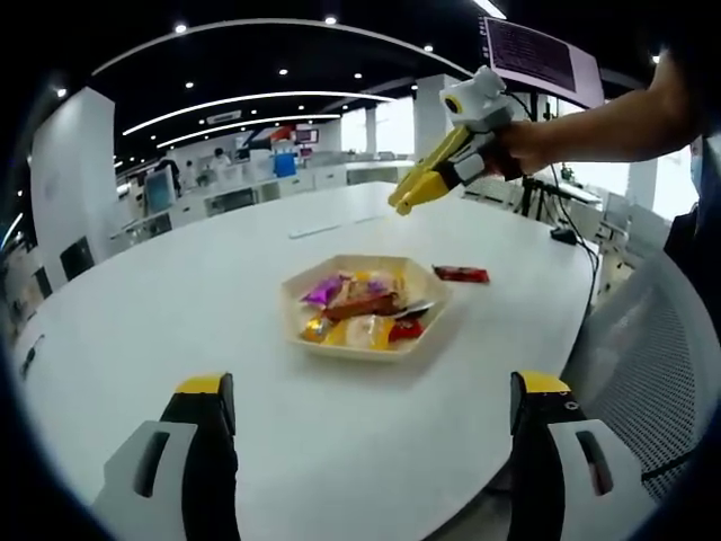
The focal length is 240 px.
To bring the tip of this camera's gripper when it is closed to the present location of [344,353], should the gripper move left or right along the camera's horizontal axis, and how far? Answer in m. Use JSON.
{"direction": "left", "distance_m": 0.022}

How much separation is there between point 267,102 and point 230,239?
615.4cm

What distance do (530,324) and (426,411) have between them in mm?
193

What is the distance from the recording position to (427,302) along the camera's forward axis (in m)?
0.303

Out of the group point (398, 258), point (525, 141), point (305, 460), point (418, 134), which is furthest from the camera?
point (418, 134)

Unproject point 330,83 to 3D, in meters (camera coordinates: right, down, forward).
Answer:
(-0.909, -4.345, 4.117)

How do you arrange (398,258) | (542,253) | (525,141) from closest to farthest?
(525,141) < (398,258) < (542,253)

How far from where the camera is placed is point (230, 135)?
5.065 meters

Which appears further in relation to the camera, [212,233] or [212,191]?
[212,191]

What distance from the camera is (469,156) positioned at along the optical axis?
0.227m

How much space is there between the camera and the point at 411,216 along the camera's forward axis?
0.688 meters

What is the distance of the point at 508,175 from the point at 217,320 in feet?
1.446

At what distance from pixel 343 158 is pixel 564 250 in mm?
4076

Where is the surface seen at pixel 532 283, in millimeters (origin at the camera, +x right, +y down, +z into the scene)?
(285, 17, 348)

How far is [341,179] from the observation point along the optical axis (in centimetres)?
262.7

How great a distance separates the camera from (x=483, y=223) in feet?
2.095

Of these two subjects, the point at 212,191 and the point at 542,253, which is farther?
the point at 212,191

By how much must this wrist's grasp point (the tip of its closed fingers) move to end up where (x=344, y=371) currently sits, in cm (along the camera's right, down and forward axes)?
(-2.3, 4.7, 9.8)

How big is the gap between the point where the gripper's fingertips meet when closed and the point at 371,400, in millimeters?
92

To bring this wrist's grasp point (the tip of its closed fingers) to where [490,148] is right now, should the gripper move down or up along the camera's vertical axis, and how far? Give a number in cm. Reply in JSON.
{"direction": "up", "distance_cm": 19.9}

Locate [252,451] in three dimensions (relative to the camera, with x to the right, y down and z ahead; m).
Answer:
(-0.097, 0.146, 0.137)

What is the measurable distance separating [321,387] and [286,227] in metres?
0.539

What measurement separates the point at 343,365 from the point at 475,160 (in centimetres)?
26.4

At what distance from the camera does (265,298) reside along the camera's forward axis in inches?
13.31

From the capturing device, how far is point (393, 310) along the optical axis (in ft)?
0.916

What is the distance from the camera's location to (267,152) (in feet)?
6.977

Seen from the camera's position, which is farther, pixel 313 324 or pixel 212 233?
pixel 212 233
